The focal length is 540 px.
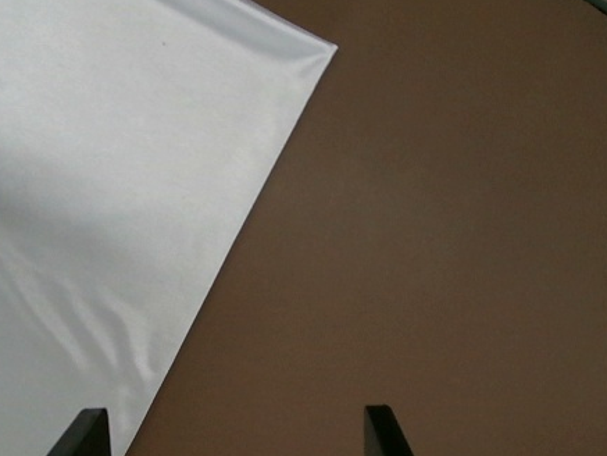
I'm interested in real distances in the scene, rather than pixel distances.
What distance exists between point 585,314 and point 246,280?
14.27 inches

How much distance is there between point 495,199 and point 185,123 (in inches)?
12.80

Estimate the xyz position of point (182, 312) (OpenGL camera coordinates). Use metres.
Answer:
(-0.120, -0.083, -0.527)

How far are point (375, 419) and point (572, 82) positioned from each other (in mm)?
541

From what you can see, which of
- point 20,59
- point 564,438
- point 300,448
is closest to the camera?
point 20,59

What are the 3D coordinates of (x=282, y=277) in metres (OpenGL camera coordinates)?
(-0.021, -0.049, -0.541)

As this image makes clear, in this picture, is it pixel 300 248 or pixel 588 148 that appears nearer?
pixel 300 248

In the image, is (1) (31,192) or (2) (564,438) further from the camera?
(2) (564,438)

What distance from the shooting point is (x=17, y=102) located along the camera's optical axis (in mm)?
497

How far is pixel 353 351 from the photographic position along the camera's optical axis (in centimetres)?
55.4

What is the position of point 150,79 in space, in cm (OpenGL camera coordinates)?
(-14.9, 14.4, -51.4)

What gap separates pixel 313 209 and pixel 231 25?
0.197 metres

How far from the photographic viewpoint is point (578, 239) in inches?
22.88

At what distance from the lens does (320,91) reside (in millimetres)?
537

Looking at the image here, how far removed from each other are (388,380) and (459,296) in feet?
0.372

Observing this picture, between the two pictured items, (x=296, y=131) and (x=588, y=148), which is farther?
(x=588, y=148)

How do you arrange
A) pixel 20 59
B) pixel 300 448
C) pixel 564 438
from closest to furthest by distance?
1. pixel 20 59
2. pixel 300 448
3. pixel 564 438

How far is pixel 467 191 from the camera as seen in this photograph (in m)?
0.562

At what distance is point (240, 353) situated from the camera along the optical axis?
539 millimetres

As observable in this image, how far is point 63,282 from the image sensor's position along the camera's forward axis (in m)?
0.510

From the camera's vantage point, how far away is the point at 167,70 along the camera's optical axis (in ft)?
1.690

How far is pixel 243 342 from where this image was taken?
0.539 meters

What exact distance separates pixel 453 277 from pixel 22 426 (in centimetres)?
45.7
